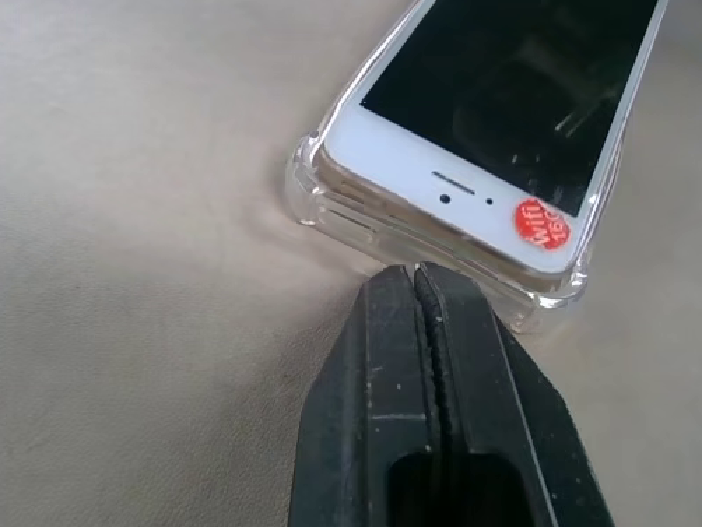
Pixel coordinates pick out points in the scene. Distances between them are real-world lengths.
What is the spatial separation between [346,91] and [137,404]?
0.239 ft

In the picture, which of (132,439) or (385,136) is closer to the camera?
(132,439)

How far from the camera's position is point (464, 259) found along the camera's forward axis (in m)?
0.107

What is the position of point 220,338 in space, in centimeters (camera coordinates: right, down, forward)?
(-2.3, 1.3, 9.6)

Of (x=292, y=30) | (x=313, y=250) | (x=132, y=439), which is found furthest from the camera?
(x=292, y=30)

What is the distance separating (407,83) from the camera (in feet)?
0.395

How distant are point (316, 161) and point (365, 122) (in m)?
0.014

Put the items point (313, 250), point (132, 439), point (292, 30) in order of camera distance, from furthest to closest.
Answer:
point (292, 30)
point (313, 250)
point (132, 439)

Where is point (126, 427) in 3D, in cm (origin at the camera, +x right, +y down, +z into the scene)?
(-3.5, 2.6, 8.7)

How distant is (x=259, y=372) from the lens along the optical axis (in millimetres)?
94

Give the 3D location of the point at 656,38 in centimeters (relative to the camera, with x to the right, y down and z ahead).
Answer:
(8.9, -6.6, 15.7)

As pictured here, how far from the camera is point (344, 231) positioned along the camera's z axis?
110 millimetres

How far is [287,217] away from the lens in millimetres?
111

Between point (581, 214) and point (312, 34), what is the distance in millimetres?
76

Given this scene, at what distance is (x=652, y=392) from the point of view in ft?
0.340

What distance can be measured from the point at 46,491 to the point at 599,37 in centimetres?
15.2

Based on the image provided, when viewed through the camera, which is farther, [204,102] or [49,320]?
[204,102]

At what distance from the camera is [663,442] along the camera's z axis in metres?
0.098

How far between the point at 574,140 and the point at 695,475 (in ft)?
0.233

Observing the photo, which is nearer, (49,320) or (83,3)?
(49,320)

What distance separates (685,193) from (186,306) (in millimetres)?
117

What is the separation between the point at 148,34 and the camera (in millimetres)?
126

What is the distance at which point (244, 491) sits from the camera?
0.084 metres
